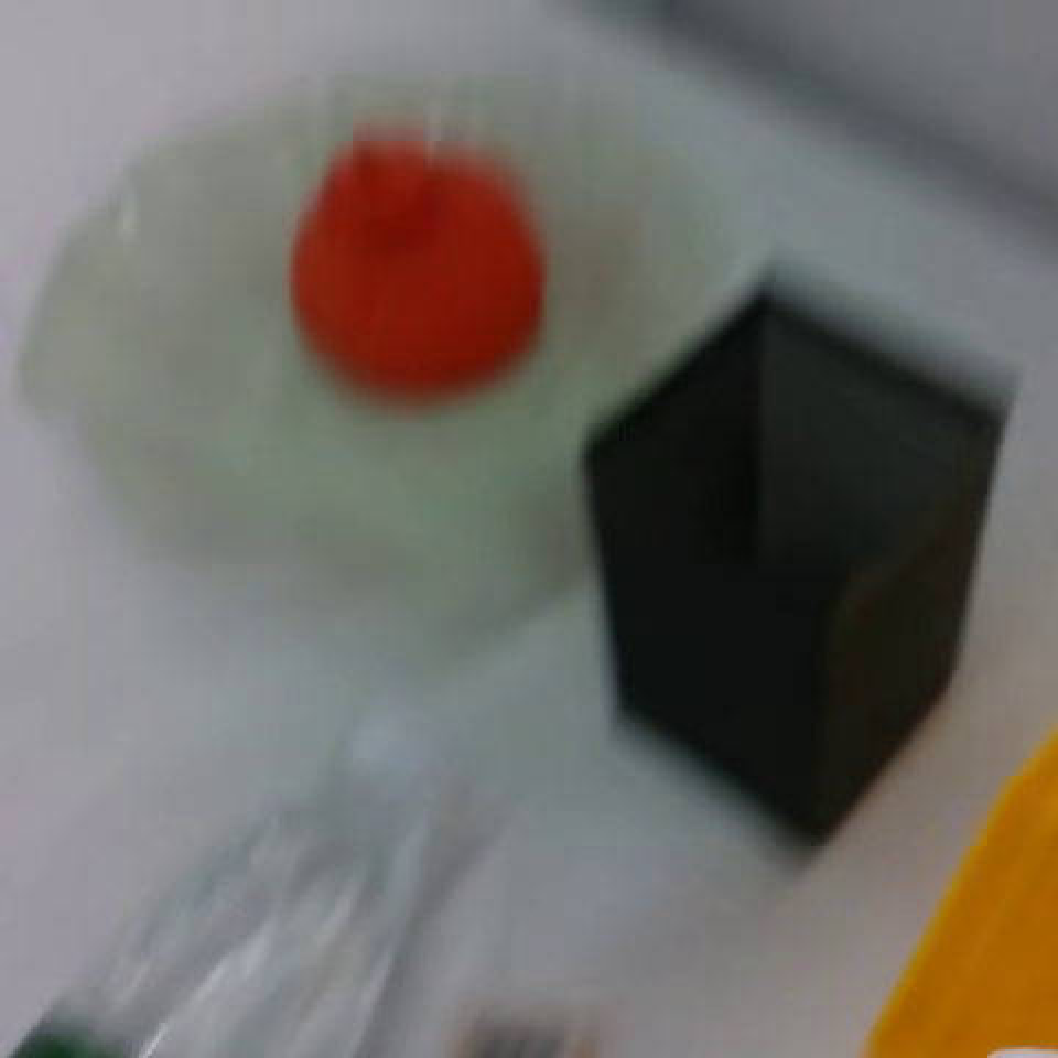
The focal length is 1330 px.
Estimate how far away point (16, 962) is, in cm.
34.7
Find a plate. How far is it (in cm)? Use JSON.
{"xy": [155, 417], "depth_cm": 43.5}
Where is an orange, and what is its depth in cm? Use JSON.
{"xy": [419, 265], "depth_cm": 43.3}
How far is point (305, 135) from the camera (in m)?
0.489
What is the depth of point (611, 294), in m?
0.476
